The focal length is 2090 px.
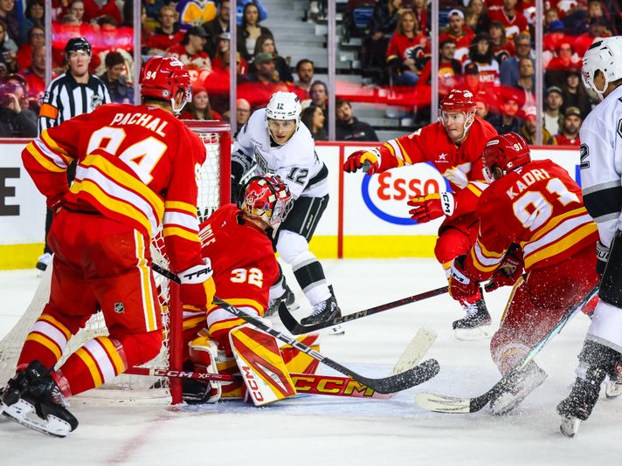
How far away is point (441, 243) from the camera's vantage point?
8991mm

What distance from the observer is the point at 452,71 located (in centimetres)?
1555

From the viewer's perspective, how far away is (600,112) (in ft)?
18.0

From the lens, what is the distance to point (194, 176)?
568 cm

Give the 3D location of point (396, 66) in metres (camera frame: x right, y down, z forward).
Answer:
(0.63, -1.23, 15.49)

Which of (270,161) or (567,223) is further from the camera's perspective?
(270,161)

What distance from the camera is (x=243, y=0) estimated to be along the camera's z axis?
15.1 metres

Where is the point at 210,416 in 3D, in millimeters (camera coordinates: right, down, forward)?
(-286, 522, 5942)

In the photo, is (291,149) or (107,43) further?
(107,43)

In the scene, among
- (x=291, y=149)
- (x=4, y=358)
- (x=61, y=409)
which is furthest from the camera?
(x=291, y=149)

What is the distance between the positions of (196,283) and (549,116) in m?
10.2

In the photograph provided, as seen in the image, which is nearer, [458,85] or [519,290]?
[519,290]

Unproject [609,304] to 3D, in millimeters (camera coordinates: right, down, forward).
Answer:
(785, 187, 5506)

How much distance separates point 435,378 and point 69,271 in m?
1.87

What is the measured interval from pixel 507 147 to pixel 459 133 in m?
2.44

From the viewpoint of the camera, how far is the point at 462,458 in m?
5.14

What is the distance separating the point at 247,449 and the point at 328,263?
27.9ft

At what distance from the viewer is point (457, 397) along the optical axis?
6.46m

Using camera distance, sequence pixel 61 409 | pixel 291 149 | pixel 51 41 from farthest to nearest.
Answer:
pixel 51 41 → pixel 291 149 → pixel 61 409

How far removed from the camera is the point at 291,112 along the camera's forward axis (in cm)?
891

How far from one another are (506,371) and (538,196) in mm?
549

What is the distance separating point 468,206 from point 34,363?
392 cm

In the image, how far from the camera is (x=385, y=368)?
24.4ft
